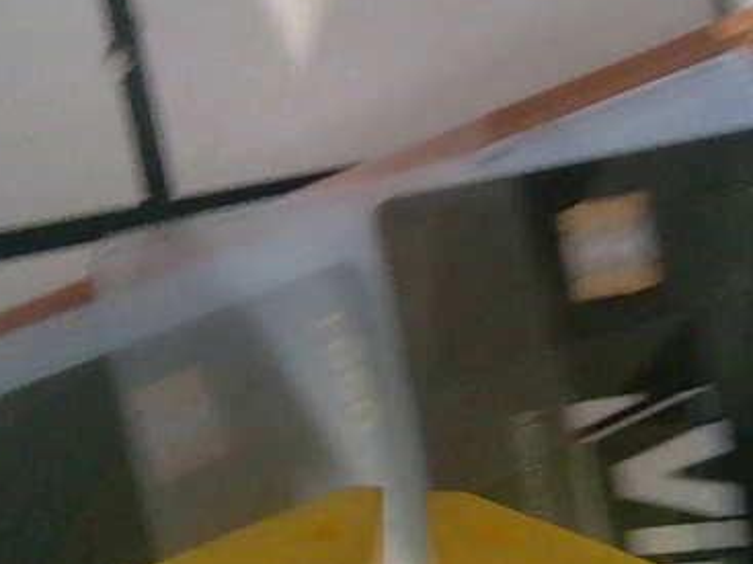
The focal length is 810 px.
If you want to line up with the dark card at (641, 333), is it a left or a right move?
right

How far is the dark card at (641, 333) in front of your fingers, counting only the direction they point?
0.013 meters

